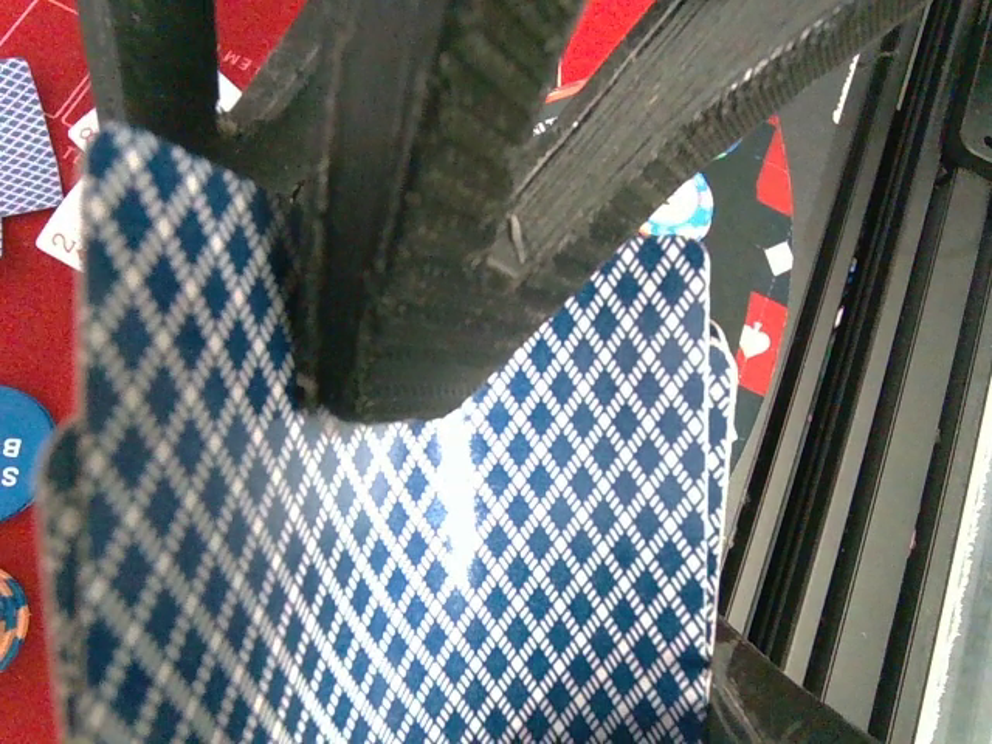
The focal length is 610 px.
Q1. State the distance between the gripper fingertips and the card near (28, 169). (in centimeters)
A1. 24.8 centimeters

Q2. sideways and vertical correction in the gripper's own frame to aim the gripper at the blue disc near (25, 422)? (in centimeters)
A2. 16.5 centimeters to the left, 3.2 centimeters down

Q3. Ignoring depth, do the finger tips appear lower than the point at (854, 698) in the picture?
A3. no

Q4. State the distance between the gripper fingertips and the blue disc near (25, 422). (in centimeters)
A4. 19.8 centimeters

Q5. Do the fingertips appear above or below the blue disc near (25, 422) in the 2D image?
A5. below

